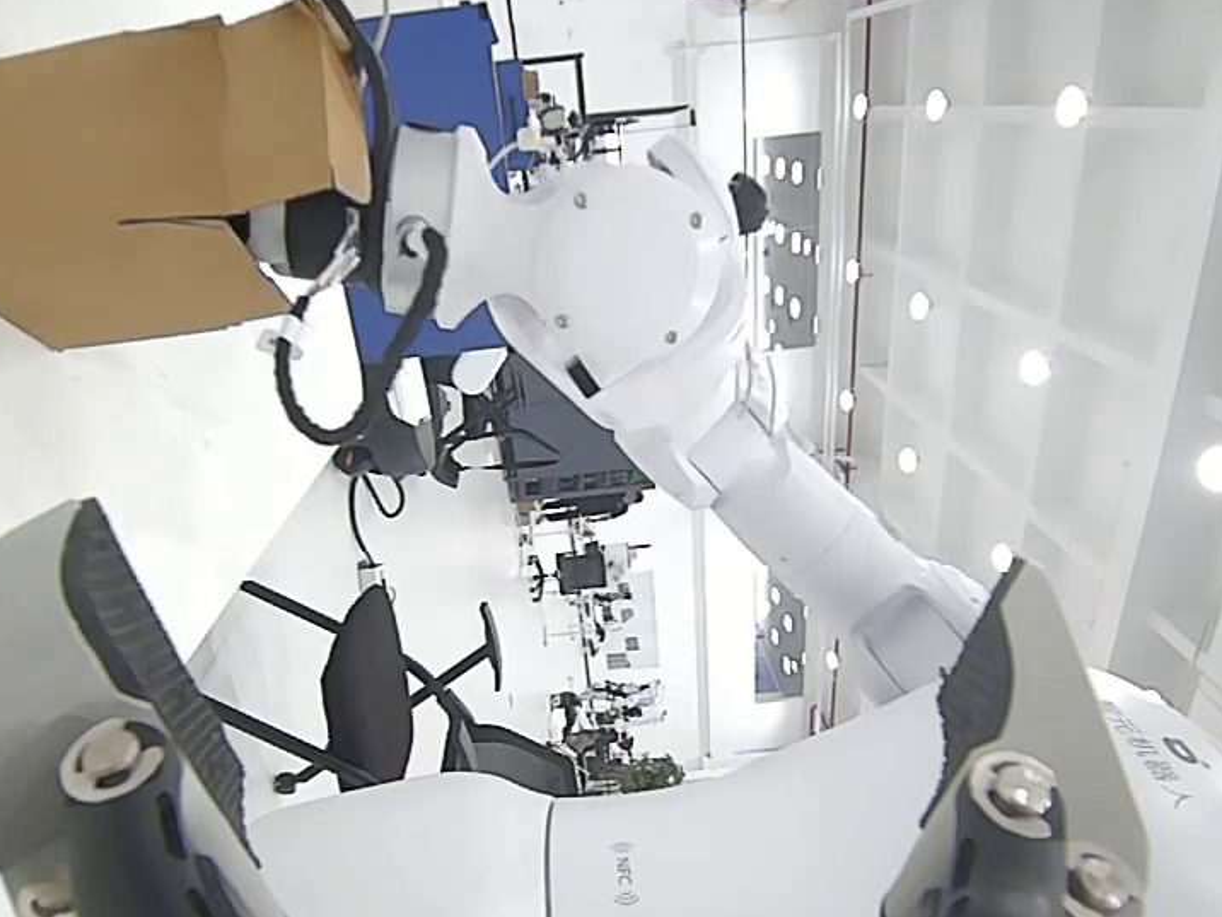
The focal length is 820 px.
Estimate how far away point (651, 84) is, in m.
6.203
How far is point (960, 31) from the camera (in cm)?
528.8
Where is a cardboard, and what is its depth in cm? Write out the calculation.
Location: (81, 175)
Endpoints: (110, 36), (166, 333)
Apparent size = √((166 − 110)² + (333 − 36)²) = 302 px
Actual size ≈ 11.0 cm
Depth = focal length × actual size / apparent size = 820 × 11.0 / 302 = 29.9 cm
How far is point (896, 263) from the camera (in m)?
6.137
